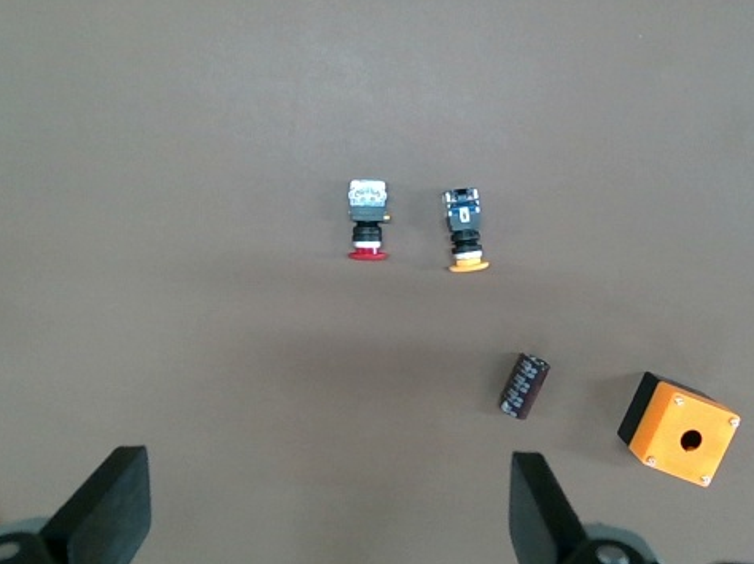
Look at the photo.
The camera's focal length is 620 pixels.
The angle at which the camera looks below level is 79°.
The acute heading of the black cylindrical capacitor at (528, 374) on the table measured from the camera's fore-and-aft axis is 26°.
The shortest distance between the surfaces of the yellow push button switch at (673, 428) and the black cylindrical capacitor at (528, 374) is 0.10 m.
